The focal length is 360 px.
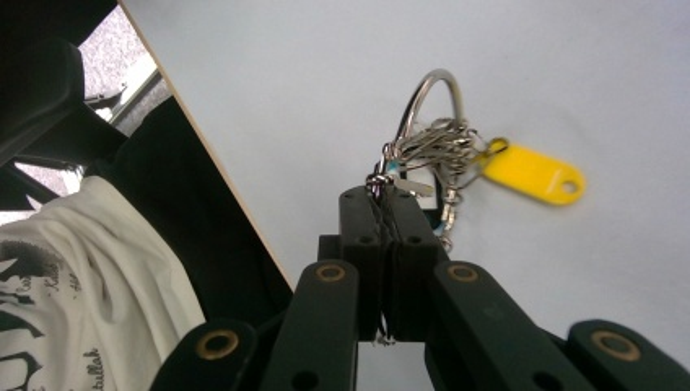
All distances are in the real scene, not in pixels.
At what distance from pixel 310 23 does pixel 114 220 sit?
0.918 feet

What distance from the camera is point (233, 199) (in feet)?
1.14

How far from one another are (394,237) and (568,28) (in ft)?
0.55

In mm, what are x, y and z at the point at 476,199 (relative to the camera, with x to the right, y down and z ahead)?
(68, 2, 184)

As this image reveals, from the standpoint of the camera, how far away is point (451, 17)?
0.661ft

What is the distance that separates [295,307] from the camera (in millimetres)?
61

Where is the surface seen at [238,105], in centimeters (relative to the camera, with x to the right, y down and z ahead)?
(-7.5, -6.4, 25.0)

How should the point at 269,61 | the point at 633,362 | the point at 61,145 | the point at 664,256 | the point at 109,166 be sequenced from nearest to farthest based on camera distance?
the point at 633,362
the point at 664,256
the point at 269,61
the point at 109,166
the point at 61,145

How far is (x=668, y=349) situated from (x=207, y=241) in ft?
1.08

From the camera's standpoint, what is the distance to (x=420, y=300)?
8.1 centimetres

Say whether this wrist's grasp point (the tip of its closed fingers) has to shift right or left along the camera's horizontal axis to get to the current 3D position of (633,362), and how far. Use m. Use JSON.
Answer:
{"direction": "right", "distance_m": 0.032}

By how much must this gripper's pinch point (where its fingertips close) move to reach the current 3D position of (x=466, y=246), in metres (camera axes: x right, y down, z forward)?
(0.054, 0.020, 0.070)

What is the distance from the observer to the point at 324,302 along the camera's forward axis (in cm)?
6.3

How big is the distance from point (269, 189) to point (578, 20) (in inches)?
7.67

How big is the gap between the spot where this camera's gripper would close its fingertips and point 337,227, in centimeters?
9.9

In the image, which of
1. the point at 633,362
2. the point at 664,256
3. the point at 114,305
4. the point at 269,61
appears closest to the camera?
the point at 633,362

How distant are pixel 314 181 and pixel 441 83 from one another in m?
0.09

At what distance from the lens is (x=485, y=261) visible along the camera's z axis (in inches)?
6.98

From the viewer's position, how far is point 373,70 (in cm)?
21.5

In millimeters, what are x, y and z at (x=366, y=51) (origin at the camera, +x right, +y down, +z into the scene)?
(14, -89, 218)

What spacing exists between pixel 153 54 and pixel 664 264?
1.176 feet

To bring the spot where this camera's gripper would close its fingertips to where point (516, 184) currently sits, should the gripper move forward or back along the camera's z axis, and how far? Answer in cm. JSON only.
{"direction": "forward", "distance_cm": 6.2}

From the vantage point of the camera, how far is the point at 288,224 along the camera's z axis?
0.729 feet

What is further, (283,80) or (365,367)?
(283,80)

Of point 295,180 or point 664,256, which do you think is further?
point 295,180

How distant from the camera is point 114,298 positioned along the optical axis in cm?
30.5

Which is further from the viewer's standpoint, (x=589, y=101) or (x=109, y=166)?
(x=109, y=166)
